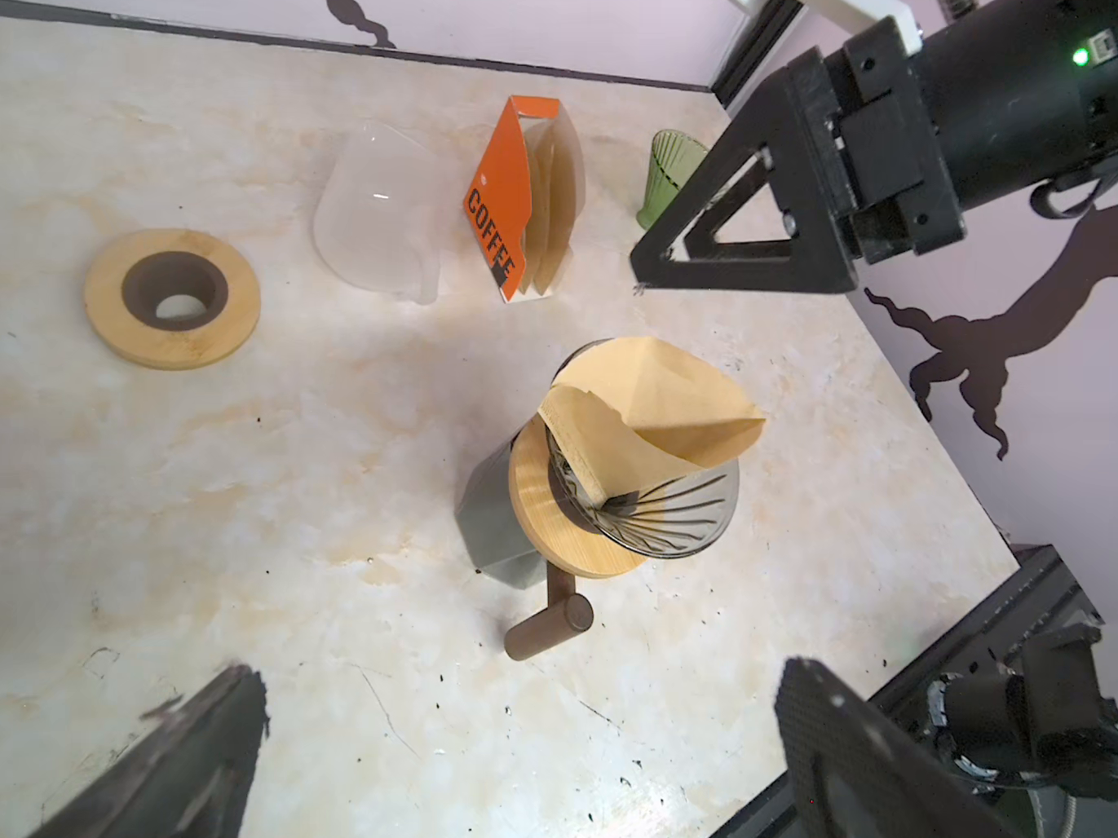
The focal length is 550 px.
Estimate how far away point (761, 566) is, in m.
0.474
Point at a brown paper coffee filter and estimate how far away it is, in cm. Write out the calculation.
Location: (696, 426)
Opposite edges: (555, 438), (732, 381)
Span in pixels = √((732 - 555)² + (438 - 381)²) = 186 px
Real span ≈ 9.6 cm
Depth = focal length × real span / span in pixels = 550 × 9.6 / 186 = 28.4 cm
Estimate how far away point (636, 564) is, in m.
0.305
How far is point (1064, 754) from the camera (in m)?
0.363
